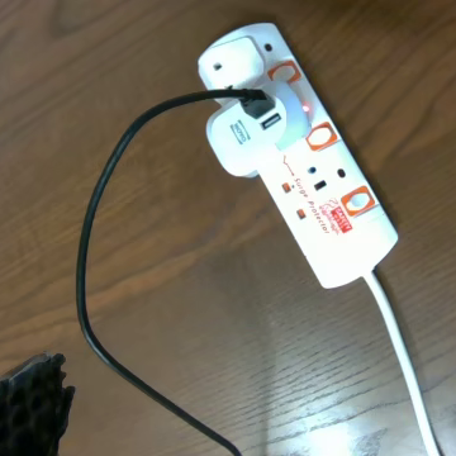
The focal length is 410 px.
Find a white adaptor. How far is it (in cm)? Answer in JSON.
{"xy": [279, 143], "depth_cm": 27.3}
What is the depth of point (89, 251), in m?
0.377
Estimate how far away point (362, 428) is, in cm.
32.0
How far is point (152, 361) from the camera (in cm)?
36.5
